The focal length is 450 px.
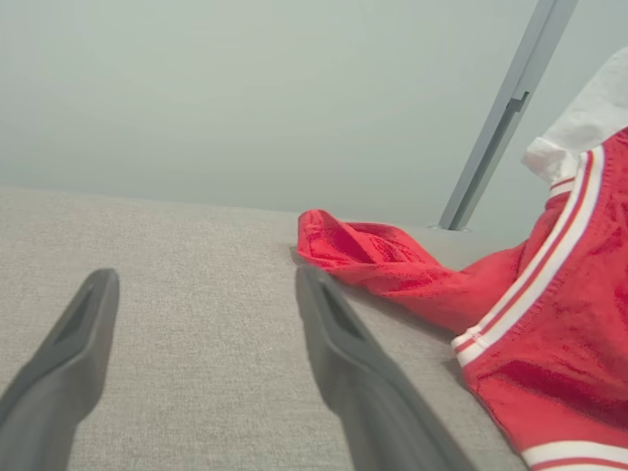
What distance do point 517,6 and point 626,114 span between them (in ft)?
1.78

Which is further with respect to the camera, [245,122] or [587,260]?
[245,122]

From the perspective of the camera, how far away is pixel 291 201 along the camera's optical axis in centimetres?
80.9

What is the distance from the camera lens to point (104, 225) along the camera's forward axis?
13.44 inches

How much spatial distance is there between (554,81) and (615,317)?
69.4 cm

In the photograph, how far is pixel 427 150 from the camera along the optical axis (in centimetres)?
84.5

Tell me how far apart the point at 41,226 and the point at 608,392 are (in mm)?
385

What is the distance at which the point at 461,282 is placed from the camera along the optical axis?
1.084 feet

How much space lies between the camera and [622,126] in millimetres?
316

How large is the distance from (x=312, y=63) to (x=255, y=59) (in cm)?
8.9

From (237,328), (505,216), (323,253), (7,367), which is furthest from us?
(505,216)

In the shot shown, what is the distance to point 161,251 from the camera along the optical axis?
32.9 cm

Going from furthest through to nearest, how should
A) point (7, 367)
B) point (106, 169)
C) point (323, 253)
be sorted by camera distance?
point (106, 169), point (323, 253), point (7, 367)

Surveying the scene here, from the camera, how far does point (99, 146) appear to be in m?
0.66

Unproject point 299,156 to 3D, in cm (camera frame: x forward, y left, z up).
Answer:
(77.3, 2.7, 13.3)

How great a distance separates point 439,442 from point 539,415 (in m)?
0.24

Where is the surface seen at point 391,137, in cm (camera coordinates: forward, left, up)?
(81.1, -12.8, 16.7)

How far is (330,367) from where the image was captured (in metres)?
0.08

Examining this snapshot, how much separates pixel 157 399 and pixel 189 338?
0.160 feet

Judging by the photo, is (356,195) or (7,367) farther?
(356,195)

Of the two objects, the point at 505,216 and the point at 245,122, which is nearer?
the point at 245,122

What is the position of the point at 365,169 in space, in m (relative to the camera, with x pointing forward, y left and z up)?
(0.826, -0.087, 0.116)

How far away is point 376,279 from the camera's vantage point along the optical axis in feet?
1.11
